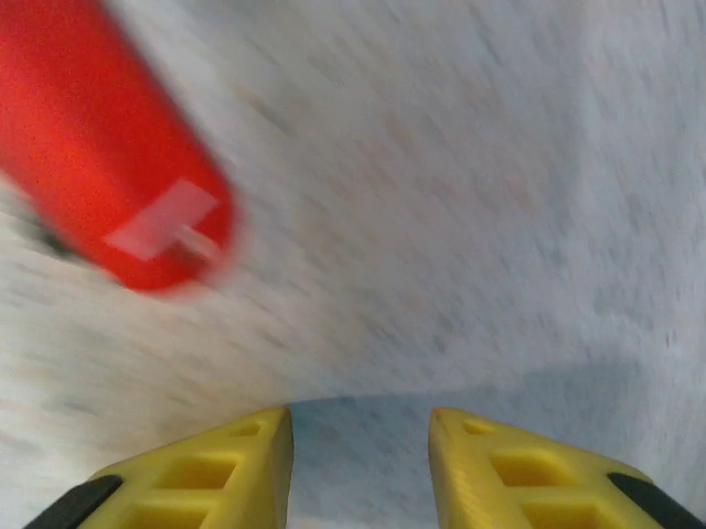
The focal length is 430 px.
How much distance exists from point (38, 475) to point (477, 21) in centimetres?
11.0

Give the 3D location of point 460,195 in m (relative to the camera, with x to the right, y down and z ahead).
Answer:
(0.023, -0.016, 0.092)

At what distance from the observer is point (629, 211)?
12.5 centimetres

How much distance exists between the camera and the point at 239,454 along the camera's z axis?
70 mm

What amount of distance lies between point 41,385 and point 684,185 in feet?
0.57

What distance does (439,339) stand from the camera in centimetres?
10.8

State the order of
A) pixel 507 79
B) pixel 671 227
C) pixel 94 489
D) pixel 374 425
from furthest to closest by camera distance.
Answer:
pixel 671 227 → pixel 374 425 → pixel 507 79 → pixel 94 489

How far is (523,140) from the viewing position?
9.4 cm

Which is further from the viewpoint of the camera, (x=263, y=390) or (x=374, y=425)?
(x=374, y=425)

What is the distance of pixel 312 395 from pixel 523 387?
3.00 inches

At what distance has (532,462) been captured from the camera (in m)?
0.07

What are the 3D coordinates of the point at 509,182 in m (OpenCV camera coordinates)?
(0.035, -0.020, 0.098)

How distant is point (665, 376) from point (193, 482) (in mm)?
207

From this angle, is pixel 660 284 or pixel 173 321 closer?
pixel 173 321

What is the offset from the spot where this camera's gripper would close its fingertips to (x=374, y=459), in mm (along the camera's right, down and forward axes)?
(4, 16, 22)

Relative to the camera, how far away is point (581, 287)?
130 millimetres

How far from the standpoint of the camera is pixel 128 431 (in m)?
0.08

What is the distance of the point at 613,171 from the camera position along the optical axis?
0.11 meters

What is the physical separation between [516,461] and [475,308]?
44 millimetres

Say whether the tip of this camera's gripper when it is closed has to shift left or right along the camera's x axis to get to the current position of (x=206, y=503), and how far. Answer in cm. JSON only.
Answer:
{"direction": "left", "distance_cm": 2.1}

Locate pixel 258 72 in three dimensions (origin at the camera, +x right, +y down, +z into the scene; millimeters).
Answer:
(-14, -29, 64)

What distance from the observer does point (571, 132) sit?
0.331 ft

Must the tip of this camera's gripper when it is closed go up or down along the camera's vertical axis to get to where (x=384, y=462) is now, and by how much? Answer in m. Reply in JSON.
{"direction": "down", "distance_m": 0.018}

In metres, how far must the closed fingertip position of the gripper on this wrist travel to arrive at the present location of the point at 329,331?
0.02

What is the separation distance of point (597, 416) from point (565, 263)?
91 mm

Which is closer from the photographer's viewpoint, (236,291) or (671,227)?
(236,291)

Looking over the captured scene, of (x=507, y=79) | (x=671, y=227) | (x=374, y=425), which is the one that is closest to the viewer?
(x=507, y=79)
